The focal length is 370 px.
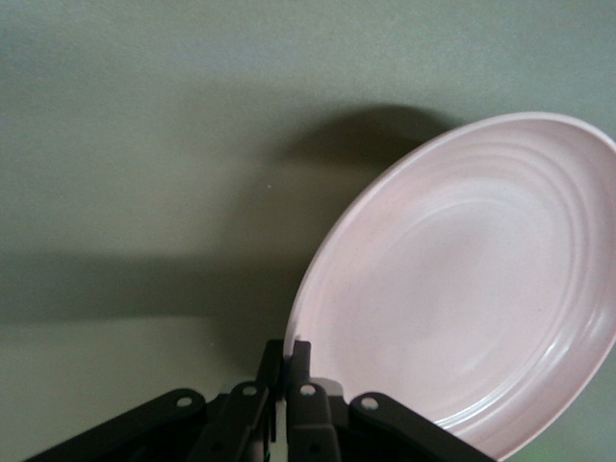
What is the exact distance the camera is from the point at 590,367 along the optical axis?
0.208 m

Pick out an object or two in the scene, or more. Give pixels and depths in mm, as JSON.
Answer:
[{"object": "pink plate", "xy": [472, 290], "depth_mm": 197}]

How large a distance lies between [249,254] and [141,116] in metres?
0.080

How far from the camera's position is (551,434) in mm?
289

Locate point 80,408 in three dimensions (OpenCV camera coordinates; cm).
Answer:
(-12.8, 9.6, 20.5)

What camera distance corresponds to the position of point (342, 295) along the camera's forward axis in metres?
0.170

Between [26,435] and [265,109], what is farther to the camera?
[26,435]

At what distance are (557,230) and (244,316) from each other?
0.558 ft

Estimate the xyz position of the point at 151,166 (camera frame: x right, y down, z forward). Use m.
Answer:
(-0.070, -0.030, 0.163)

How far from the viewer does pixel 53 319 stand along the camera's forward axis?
18.0 cm

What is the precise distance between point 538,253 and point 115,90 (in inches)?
8.47

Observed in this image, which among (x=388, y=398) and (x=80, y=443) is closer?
(x=80, y=443)

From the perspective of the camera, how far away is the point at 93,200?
16.3cm

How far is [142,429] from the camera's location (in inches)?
3.83

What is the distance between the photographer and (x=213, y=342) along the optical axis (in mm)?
207

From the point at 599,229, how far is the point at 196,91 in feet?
0.674

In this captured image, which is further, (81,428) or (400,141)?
(81,428)

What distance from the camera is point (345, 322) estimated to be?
17.6 centimetres
